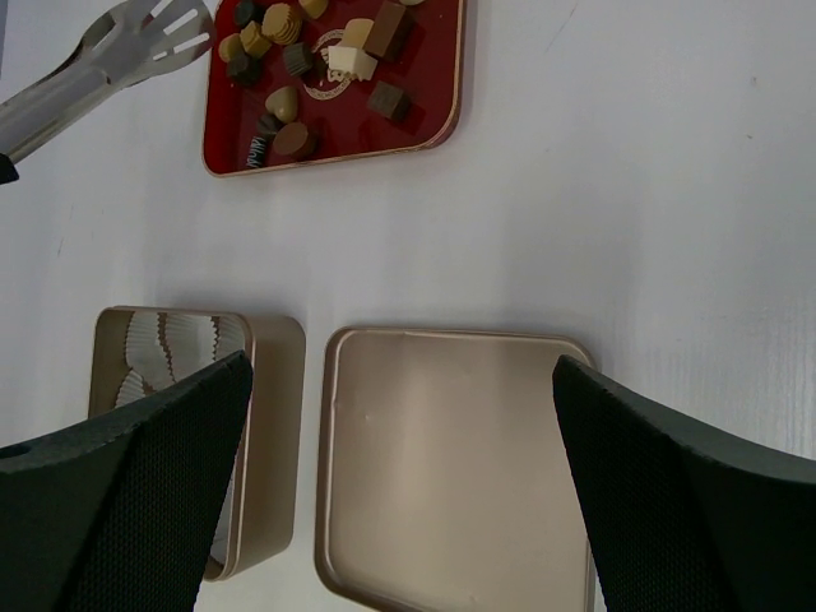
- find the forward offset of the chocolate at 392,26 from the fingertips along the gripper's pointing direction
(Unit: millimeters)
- 284 mm
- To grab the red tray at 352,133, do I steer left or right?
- left
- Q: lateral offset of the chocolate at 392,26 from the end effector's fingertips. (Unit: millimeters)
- left: 11 mm
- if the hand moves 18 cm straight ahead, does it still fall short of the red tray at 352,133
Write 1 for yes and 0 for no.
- 1
